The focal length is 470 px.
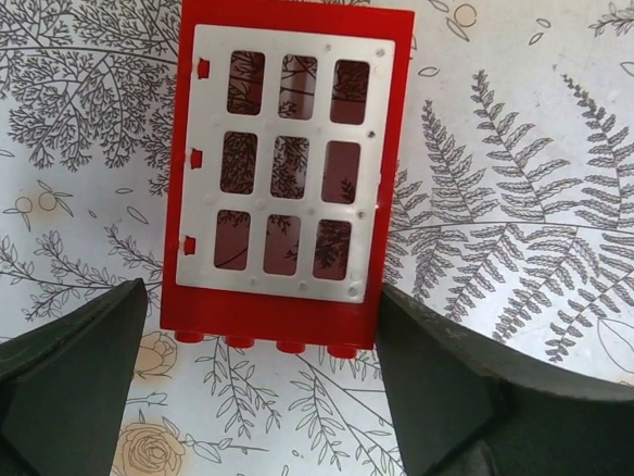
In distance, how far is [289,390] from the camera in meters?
0.172

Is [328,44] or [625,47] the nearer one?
[328,44]

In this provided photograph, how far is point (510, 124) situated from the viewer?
16.7cm

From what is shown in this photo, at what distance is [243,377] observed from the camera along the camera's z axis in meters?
0.170

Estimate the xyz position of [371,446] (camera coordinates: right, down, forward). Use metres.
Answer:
(0.020, 0.078, 0.177)

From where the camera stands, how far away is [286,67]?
127mm

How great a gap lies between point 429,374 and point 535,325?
0.300 feet

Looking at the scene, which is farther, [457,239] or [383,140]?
[457,239]

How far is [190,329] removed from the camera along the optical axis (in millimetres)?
134

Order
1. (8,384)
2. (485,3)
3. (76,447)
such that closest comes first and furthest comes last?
1. (8,384)
2. (76,447)
3. (485,3)

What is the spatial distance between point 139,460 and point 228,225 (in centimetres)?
10.7

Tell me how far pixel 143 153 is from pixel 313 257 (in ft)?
0.241

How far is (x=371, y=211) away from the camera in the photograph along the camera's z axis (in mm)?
133

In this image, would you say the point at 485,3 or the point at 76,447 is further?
the point at 485,3

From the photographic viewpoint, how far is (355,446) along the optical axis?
0.580 feet

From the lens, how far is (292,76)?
127mm

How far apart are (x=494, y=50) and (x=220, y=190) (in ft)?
0.345

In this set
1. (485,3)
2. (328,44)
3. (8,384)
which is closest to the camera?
(8,384)

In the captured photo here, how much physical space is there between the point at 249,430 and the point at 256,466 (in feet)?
0.048

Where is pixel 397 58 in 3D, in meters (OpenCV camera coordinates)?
(0.022, -0.049, 0.129)

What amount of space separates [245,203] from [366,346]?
5.4cm

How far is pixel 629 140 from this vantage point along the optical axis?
170 mm

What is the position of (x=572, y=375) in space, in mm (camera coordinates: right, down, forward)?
(44, 24, 87)
